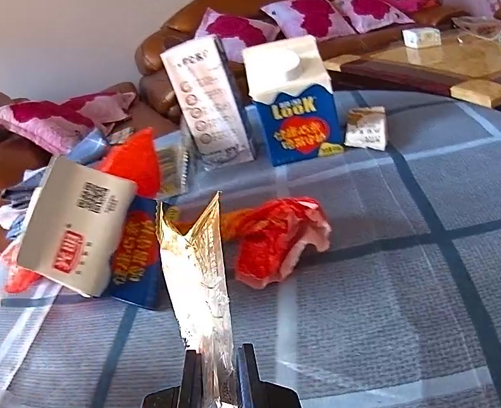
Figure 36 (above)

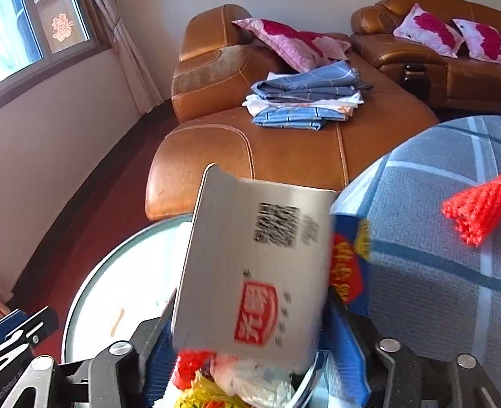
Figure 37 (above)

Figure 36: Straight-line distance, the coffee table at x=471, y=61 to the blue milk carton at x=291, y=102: 44.9 in.
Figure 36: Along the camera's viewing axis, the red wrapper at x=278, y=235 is 9.3 in out.
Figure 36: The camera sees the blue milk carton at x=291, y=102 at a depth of 13.5 in.
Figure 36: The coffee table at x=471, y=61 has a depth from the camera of 44.3 in.
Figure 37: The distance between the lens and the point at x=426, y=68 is 51.5 in.
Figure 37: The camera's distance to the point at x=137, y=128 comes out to 88.9 in.
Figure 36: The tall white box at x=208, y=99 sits 14.5 in from the camera.
